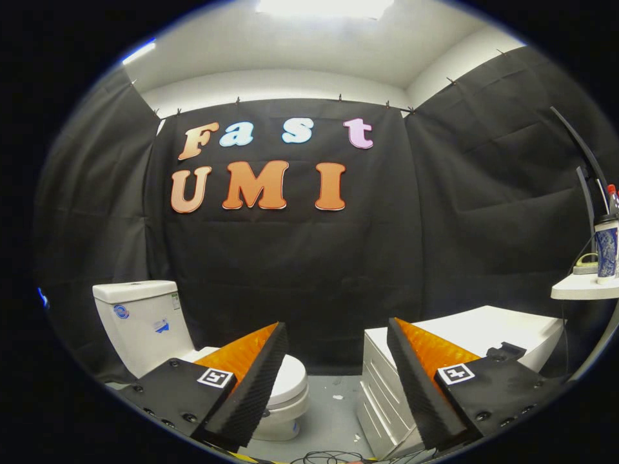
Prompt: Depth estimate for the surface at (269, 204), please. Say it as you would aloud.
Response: one thousand two hundred nineteen millimetres

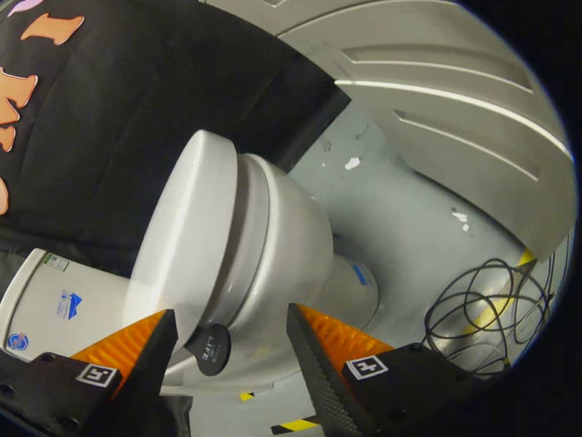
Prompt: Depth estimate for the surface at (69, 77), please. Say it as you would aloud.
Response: four hundred twenty-eight millimetres

